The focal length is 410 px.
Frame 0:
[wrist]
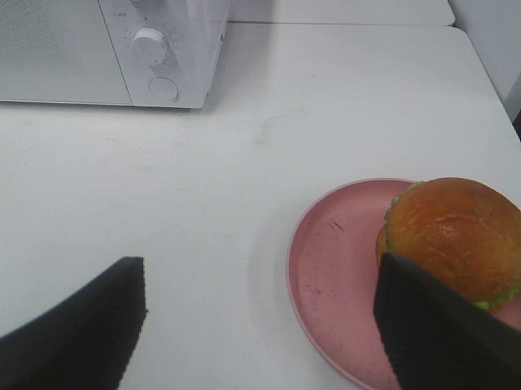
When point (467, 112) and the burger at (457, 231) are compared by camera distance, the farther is point (467, 112).
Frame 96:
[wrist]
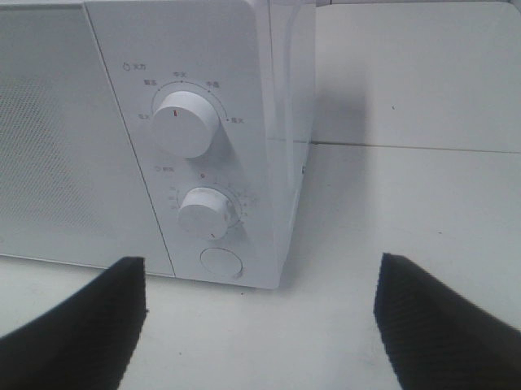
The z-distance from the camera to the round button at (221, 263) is 33 cm.
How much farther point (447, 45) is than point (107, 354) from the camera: 67 cm.
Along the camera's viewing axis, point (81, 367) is 8 cm out.
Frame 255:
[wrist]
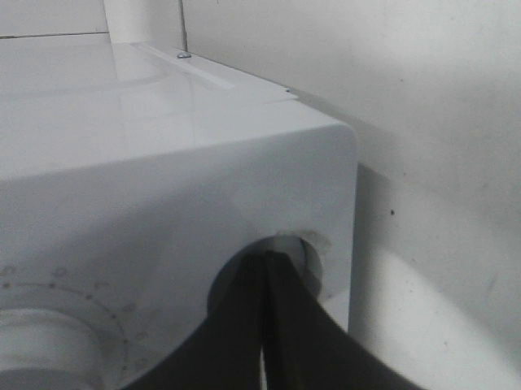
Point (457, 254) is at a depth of 11 cm.
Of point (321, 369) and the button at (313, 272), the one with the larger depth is the button at (313, 272).
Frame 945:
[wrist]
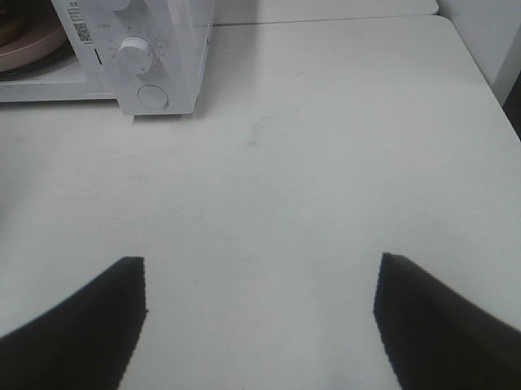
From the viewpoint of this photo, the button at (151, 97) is 50 cm away.
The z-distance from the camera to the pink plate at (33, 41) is 57 cm.
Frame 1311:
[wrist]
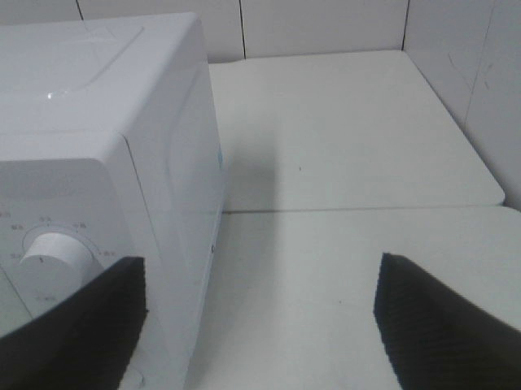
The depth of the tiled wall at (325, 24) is 98 cm.
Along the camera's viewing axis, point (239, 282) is 47 cm out.
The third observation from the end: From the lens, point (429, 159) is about 11 cm away.
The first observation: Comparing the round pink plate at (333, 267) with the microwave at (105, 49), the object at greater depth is the microwave.
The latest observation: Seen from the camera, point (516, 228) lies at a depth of 51 cm.
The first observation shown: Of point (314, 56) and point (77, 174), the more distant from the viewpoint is point (314, 56).
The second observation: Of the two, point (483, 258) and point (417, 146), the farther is point (417, 146).
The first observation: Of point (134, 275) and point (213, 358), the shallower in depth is point (134, 275).
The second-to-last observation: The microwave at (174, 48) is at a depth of 45 cm.
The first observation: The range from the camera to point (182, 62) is 47 cm.
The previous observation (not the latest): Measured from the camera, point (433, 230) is 40 cm away.
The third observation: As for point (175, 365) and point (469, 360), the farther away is point (469, 360).
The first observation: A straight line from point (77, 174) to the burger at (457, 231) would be 40 cm long.
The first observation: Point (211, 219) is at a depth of 43 cm.
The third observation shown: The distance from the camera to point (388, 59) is 12 cm.
